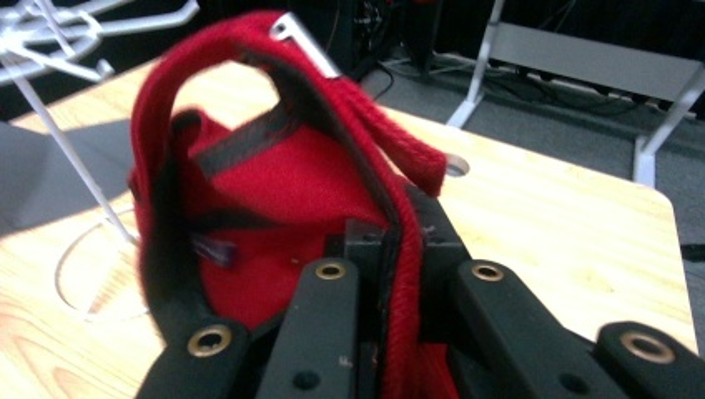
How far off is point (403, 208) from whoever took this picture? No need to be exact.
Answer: Roughly 8 cm.
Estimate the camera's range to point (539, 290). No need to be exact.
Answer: I'd estimate 33 cm.
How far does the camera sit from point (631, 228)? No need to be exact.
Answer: It's 39 cm away.
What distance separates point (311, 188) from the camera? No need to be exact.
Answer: 11 cm or so.
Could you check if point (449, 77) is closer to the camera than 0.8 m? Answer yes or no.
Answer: no
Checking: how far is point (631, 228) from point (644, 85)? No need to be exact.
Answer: 135 cm or so.
